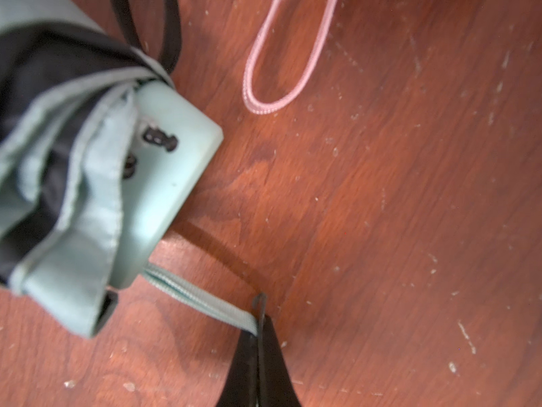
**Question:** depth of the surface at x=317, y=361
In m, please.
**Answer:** Around 0.103 m.

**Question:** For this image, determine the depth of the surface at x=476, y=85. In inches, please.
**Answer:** I'd estimate 3.4 in.

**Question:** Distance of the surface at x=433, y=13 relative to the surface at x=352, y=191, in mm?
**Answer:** They're about 62 mm apart.

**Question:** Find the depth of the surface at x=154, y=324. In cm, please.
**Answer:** Around 9.3 cm.

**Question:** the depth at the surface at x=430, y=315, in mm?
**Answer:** Approximately 104 mm.

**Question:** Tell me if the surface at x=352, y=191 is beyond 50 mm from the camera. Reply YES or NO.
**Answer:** YES

